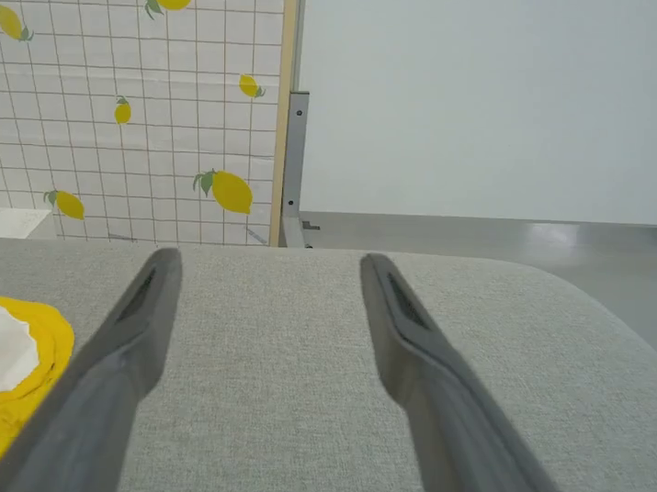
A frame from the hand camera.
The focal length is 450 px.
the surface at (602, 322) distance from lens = 16.5 inches.
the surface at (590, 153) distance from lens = 44.0 inches.
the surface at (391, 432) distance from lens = 10.2 inches.
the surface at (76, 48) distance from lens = 27.4 inches.
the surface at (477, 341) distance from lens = 13.9 inches.
